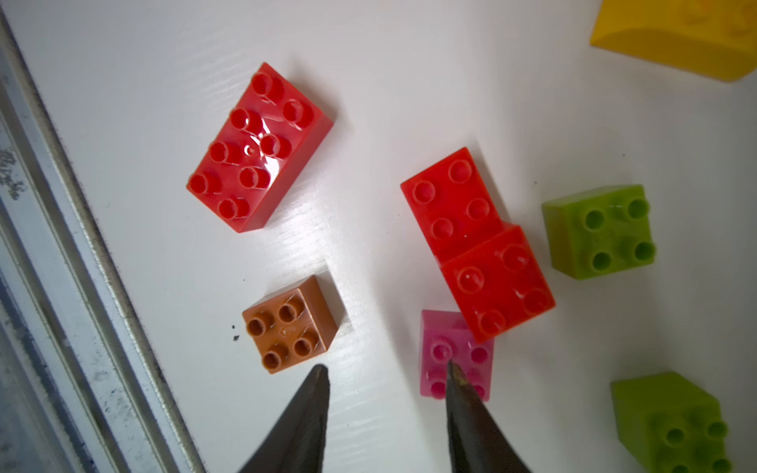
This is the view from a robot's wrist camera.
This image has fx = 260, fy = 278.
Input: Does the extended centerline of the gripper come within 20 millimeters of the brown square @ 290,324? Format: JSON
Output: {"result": false}
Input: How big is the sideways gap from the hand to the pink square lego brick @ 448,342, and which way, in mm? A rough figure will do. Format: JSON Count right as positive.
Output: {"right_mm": 27}
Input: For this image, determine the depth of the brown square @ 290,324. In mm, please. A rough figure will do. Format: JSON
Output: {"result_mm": 123}
